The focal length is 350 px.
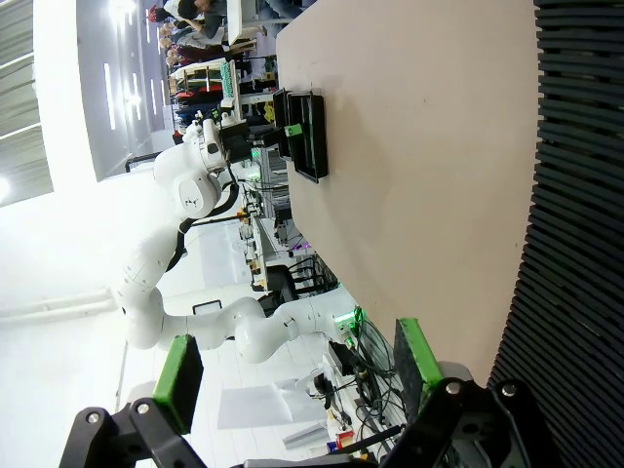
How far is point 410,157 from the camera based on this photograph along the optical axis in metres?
0.410

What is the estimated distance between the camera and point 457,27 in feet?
0.889

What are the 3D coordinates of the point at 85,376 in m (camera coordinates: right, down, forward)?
(-2.514, 1.490, 3.136)

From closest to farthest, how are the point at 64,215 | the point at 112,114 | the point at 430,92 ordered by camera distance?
the point at 430,92, the point at 64,215, the point at 112,114

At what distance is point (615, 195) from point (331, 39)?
532 millimetres

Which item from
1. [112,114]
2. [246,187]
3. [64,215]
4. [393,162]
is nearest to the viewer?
[393,162]

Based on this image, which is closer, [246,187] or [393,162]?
[393,162]

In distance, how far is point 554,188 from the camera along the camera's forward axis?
0.669 feet

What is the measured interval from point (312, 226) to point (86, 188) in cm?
381.2

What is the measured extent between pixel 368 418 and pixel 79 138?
13.210 feet

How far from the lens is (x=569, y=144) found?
18.1cm

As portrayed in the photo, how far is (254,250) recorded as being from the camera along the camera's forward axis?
277.7cm

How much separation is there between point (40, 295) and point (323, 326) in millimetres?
4575

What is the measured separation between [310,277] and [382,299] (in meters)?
3.294

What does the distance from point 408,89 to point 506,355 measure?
30.7cm

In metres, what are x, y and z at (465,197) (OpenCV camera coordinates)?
(0.152, -0.044, 0.330)

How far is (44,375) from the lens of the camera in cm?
297.4

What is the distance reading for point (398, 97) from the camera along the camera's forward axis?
1.327 ft

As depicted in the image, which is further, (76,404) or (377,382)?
(76,404)

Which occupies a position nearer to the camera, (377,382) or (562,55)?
(562,55)

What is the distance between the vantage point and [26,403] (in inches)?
101.57

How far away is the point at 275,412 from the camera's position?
3.736 ft

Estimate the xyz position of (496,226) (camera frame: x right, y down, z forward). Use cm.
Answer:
(16.7, -1.4, 29.3)
